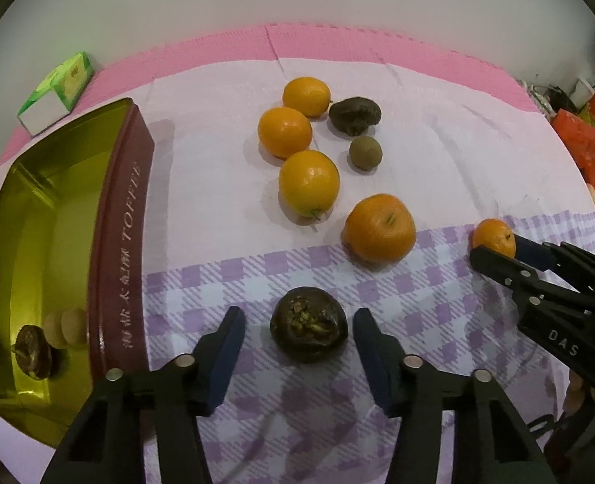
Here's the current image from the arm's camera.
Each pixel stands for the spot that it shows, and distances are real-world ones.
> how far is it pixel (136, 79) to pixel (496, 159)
45.7 centimeters or so.
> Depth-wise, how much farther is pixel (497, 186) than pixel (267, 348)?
Pixel (497, 186) is farther by 6.3 centimeters.
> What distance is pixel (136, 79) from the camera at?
Approximately 22.9 centimeters.
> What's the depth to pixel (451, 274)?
About 14.8 centimeters from the camera.
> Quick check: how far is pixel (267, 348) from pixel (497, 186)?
Around 25.3 centimeters, point to point.
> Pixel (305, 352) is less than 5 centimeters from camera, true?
no
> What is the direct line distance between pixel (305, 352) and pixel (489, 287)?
My estimate is 14.7 centimeters.
